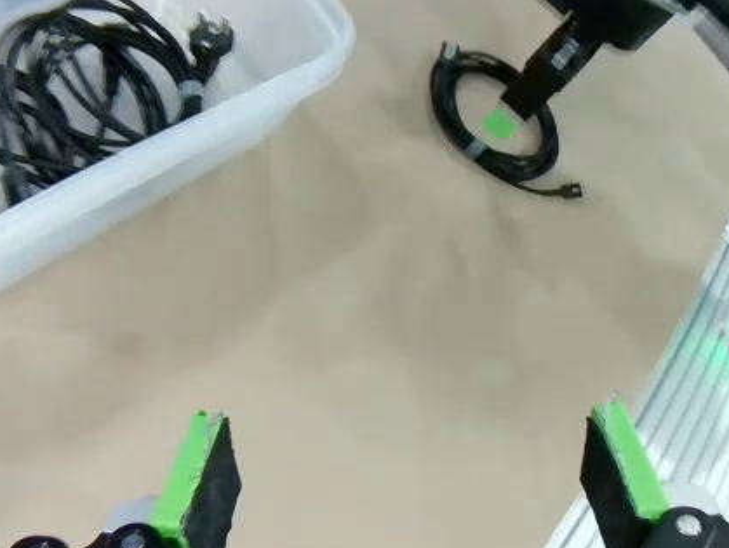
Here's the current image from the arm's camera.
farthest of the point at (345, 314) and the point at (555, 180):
point at (555, 180)
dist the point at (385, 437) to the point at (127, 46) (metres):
0.327
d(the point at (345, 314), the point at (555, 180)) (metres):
0.278
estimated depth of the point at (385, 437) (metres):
0.423
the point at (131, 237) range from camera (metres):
0.402
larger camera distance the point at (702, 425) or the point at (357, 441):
point at (702, 425)
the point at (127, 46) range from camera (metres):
0.403
